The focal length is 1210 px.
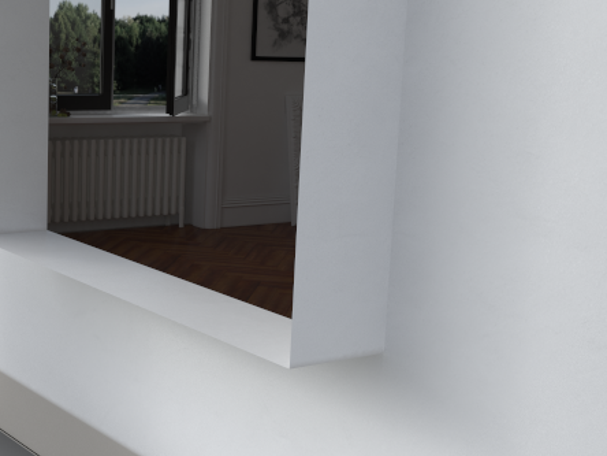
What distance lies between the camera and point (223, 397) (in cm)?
360

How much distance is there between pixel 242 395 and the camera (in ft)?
11.6

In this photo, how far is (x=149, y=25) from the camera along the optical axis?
42.3ft

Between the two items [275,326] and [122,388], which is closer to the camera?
[275,326]

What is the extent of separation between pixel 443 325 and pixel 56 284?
78.0 inches

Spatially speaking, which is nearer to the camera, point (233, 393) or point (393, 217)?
point (393, 217)

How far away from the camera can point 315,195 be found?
2.80 m

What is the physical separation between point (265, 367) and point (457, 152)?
967 millimetres

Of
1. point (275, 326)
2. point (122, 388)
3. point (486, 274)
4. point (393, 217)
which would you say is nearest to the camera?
point (486, 274)

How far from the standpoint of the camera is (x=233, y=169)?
9769 mm

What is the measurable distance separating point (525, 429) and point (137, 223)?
7277mm

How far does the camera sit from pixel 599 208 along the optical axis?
2485mm

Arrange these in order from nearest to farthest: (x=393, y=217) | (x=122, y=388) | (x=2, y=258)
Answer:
1. (x=393, y=217)
2. (x=122, y=388)
3. (x=2, y=258)

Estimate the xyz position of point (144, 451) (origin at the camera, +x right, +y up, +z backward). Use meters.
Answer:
(-0.53, -0.74, -3.99)

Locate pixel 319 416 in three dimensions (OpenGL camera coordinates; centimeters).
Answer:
(4, -51, -325)

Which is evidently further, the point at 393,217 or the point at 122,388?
the point at 122,388

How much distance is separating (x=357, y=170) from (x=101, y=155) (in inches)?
255

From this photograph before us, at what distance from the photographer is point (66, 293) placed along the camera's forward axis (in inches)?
171

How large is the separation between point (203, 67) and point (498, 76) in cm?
703

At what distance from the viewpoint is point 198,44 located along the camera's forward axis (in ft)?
31.5

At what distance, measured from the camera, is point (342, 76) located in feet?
9.17

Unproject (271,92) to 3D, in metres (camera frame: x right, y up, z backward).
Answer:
(-0.26, 1.10, -9.88)

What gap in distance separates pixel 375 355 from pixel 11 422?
7.41 feet
